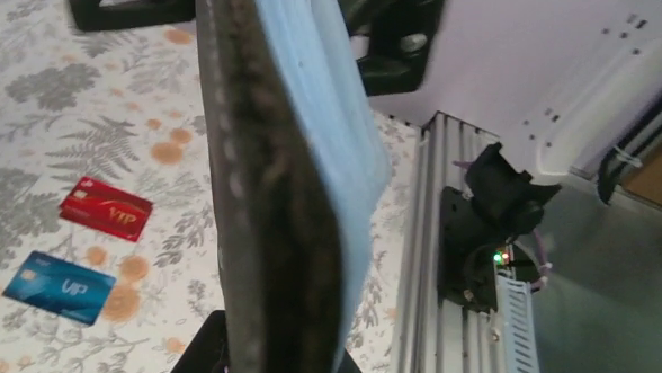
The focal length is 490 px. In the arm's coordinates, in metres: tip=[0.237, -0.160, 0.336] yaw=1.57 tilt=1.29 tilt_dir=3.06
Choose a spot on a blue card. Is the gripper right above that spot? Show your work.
Blue card: at (55, 285)
Where the gripper would land: below the picture
Gap right in the picture ≈ -0.114 m
Gap up in the picture ≈ 0.210 m
Picture right, in the arm's axes = (cos(yaw), sin(yaw)) = (cos(1.57), sin(1.57)) = (0.001, 1.000)
Picture up, in the arm's axes = (-sin(yaw), cos(yaw)) = (-1.000, 0.001)
Move = gap right × picture right + gap up × picture up = -0.114 × (0.001, 1.000) + 0.210 × (-1.000, 0.001) = (-0.210, -0.114) m
Target = tip + move = (0.237, -0.160) + (-0.210, -0.114) = (0.027, -0.274) m
Distance to move = √((-0.210)² + (-0.114)²) = 0.239 m
Lined up (within 0.02 m)? 0.239 ≥ 0.02, so no
